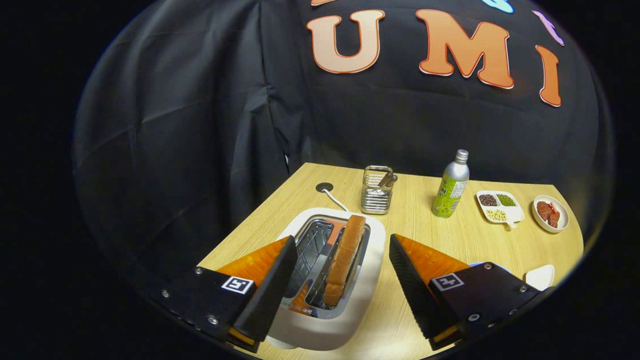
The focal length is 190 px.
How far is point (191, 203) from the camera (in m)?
0.507
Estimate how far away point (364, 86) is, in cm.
64.8
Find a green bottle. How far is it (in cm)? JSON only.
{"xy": [450, 192], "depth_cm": 38.6}
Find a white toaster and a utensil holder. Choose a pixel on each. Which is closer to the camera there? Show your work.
White toaster: pixel (366, 298), depth: about 12.5 cm
Utensil holder: pixel (377, 189), depth: about 41.9 cm
Comparison: 12.5 < 41.9
Answer: white toaster
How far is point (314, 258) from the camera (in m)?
0.179
